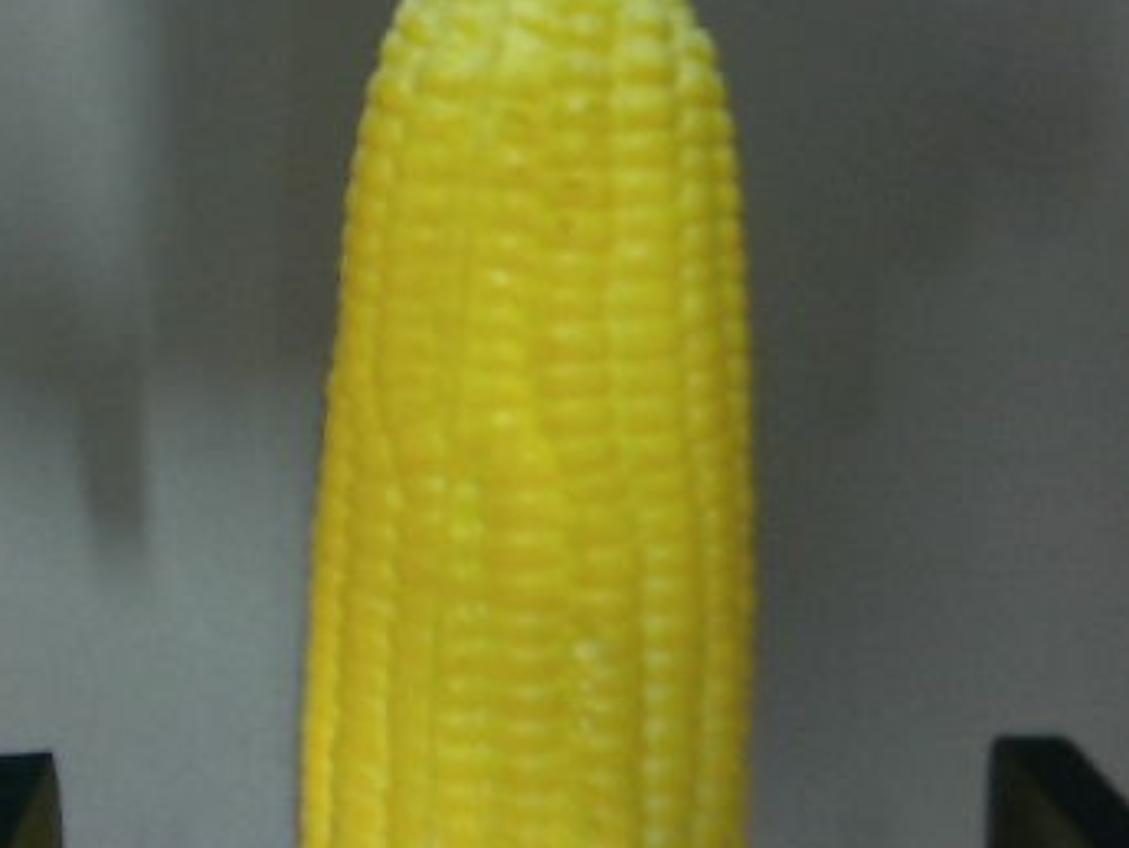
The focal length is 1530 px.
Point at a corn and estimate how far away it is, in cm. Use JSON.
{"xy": [528, 646], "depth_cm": 16.2}
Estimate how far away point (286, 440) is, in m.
0.206
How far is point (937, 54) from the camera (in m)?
0.196
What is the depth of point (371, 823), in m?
0.173
